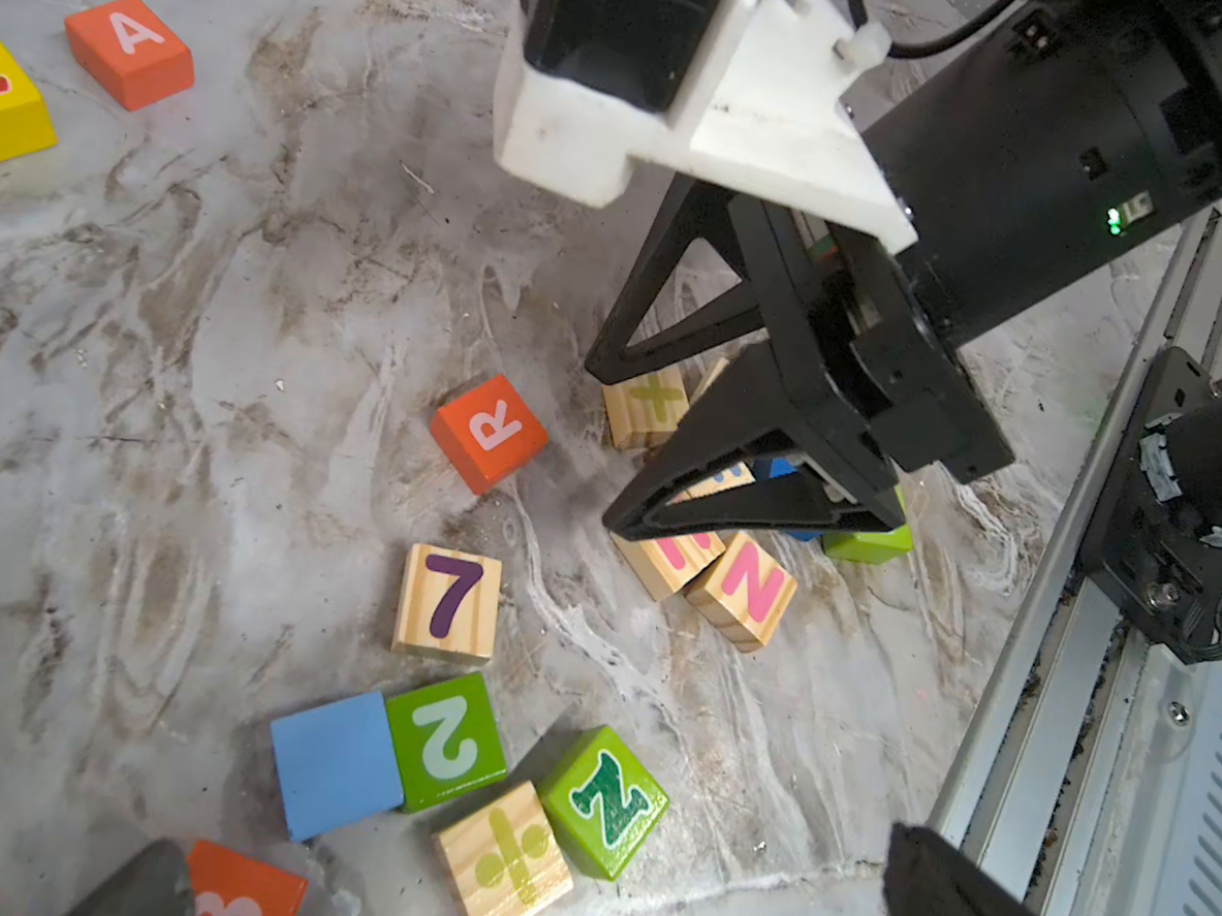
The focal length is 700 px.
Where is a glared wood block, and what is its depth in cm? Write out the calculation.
Location: (506, 866)
Edges: (456, 886), (555, 844)
Span in pixels = √((555 - 456)² + (886 - 844)²) = 108 px
Physical span ≈ 2.9 cm
Depth = focal length · physical span / span in pixels = 700 · 2.9 / 108 = 18.8 cm
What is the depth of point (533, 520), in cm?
25.0
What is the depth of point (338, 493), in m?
0.23
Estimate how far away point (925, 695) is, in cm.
27.9
